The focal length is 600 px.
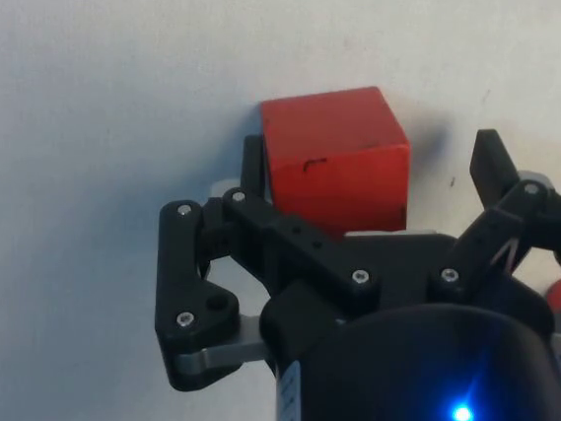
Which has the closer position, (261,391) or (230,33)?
(230,33)

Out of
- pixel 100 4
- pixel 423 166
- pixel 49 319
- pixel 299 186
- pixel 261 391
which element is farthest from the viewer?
pixel 261 391

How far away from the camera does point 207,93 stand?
24.3cm

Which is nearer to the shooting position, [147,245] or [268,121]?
[268,121]

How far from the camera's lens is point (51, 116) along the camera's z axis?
0.243m

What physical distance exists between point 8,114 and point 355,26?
0.457 feet

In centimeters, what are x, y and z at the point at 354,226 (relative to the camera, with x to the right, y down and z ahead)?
(2.6, 0.6, 21.2)

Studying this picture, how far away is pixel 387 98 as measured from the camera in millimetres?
250

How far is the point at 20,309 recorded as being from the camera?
0.966 feet

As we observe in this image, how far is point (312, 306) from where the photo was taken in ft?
0.454

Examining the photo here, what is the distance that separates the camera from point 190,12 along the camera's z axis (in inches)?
8.87

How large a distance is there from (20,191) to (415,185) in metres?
0.173

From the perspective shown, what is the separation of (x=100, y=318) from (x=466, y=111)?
20.1 centimetres

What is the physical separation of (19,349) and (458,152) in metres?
0.237

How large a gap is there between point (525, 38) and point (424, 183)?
0.239 ft

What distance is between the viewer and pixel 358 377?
0.357ft

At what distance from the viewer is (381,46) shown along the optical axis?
238 millimetres

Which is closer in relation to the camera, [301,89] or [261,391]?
[301,89]

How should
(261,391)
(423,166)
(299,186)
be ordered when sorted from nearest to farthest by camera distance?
(299,186) < (423,166) < (261,391)

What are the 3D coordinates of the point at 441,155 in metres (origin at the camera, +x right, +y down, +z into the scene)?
(0.072, -0.025, 0.268)

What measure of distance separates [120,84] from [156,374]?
0.166 metres

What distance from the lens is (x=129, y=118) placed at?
24.6cm

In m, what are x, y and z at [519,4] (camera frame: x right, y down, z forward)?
(0.092, -0.080, 0.234)
